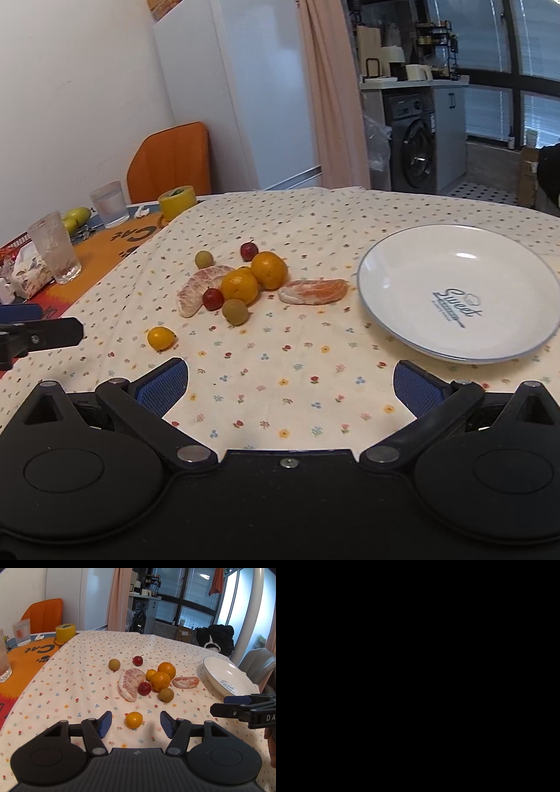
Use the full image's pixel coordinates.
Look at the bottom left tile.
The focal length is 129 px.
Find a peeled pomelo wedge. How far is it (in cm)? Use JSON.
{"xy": [131, 683], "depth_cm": 24.0}
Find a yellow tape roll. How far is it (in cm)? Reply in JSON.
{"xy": [65, 632], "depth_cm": 37.4}
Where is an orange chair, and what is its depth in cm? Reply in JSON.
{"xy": [45, 615], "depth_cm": 71.8}
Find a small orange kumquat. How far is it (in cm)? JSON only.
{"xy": [134, 720], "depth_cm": 17.6}
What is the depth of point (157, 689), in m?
0.24
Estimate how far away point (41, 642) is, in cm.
37.5
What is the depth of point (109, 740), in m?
0.16
